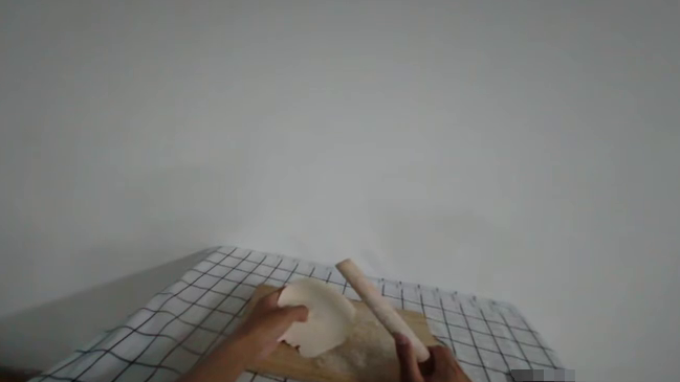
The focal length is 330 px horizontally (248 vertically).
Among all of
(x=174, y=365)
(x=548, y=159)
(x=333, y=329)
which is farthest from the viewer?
(x=548, y=159)

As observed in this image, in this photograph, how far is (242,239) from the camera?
75.5 cm

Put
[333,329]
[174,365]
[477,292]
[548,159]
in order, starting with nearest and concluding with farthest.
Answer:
[174,365], [333,329], [548,159], [477,292]

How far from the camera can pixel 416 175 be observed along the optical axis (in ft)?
2.324

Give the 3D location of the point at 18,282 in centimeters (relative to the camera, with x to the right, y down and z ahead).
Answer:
(-91.2, 34.6, 85.0)

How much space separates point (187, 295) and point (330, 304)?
247 millimetres

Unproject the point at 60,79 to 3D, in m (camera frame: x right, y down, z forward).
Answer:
(-0.640, -0.339, 0.663)

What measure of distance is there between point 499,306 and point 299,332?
468 mm

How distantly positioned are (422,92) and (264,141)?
0.340 m

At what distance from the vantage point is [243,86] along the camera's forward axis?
647mm

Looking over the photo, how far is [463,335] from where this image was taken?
2.020 ft

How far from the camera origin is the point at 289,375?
430 mm

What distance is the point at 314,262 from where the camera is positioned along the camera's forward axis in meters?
0.766

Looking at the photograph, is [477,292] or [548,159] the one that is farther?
[477,292]

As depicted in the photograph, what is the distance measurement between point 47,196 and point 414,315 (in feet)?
3.053

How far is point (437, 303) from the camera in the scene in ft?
2.313

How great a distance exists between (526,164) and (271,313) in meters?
0.588

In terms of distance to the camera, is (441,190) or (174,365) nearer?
(174,365)

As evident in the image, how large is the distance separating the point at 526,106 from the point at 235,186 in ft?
2.023

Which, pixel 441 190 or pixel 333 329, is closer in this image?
pixel 333 329

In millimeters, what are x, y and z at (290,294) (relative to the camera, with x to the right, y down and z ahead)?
(-77, 201, 497)

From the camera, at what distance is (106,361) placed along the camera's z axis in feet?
1.256

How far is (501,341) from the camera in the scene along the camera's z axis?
627 mm
